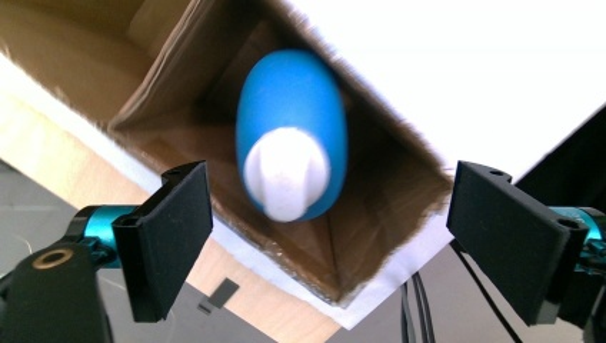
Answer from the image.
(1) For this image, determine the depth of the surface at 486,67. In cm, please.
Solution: ~29.2 centimeters
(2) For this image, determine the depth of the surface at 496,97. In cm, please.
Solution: ~30.0 centimeters
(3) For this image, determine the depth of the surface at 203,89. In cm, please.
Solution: ~26.6 centimeters
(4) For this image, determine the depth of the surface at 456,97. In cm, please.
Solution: ~30.1 centimeters
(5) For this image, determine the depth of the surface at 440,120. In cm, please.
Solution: ~30.8 centimeters
